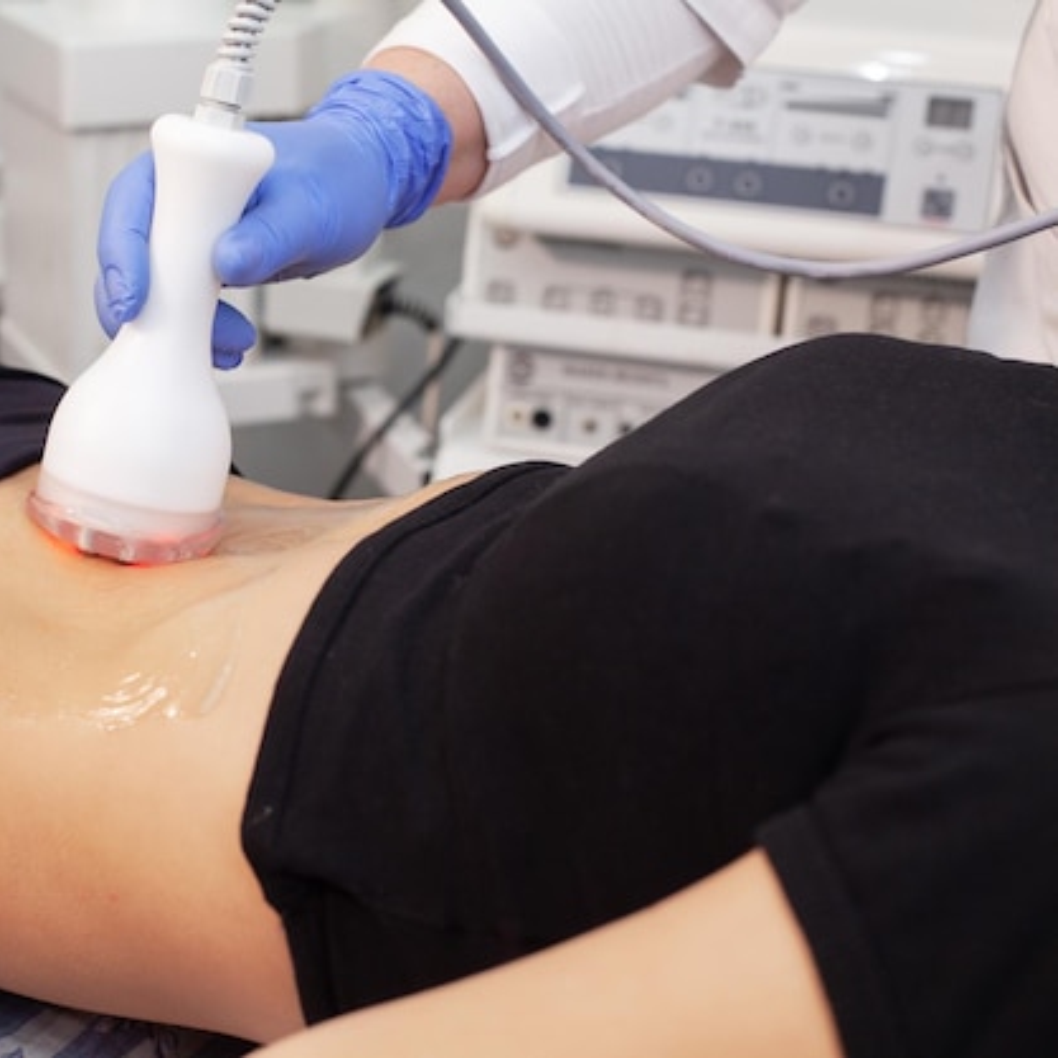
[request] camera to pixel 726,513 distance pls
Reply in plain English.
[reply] Pixel 726,513 has a depth from the camera of 116.1 centimeters.
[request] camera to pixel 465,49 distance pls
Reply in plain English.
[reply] Pixel 465,49 has a depth from the camera of 156.0 centimeters.
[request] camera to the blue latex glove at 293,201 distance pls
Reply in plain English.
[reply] The blue latex glove at 293,201 has a depth from the camera of 138.2 centimeters.
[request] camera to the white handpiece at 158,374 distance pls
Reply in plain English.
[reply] The white handpiece at 158,374 has a depth from the camera of 133.1 centimeters.
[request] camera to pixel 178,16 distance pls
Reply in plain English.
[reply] Pixel 178,16 has a depth from the camera of 192.9 centimeters.
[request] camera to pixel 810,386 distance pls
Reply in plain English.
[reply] Pixel 810,386 has a depth from the camera of 123.0 centimeters.
